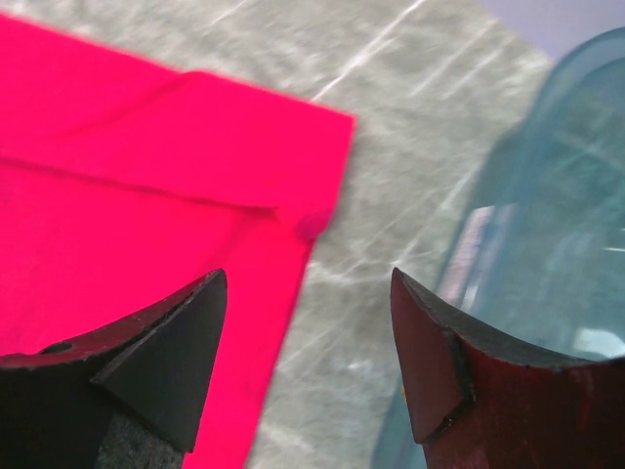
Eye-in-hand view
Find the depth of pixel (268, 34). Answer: roughly 245 mm
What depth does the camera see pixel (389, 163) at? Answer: roughly 262 mm
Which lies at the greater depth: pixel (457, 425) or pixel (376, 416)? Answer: pixel (376, 416)
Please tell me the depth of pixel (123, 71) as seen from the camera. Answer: roughly 219 mm
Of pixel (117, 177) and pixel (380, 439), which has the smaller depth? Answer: pixel (117, 177)
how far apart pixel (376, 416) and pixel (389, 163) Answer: roughly 173 mm
